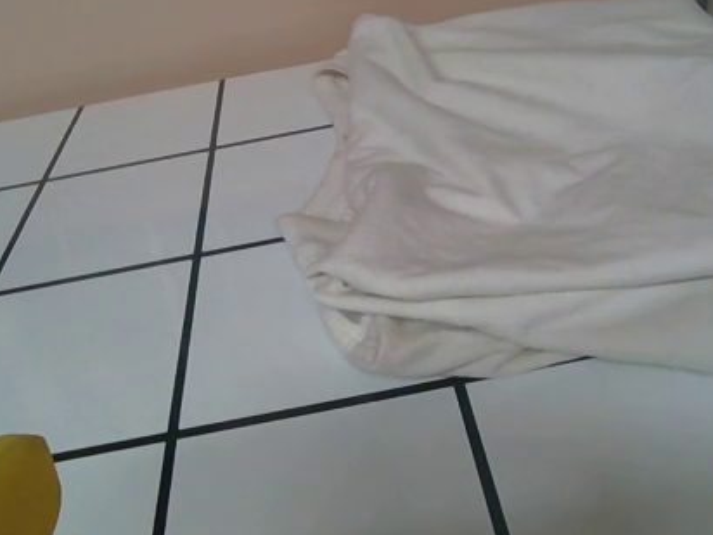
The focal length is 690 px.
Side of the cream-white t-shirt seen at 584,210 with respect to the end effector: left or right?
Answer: right
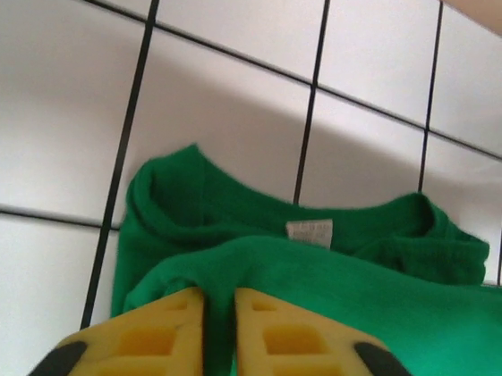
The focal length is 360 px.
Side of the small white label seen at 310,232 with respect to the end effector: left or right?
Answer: right
